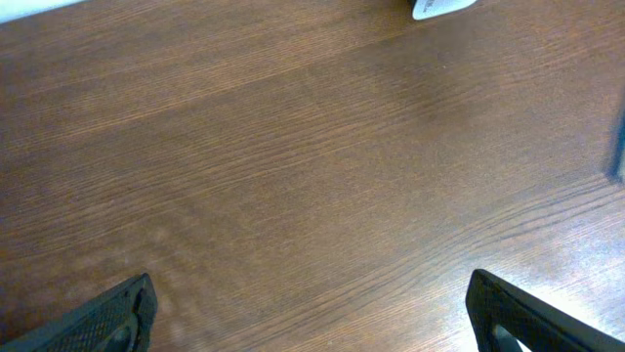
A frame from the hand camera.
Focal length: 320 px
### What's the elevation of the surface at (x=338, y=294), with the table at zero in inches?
0.0 in

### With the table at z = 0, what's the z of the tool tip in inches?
9.9 in

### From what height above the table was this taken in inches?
13.7 in

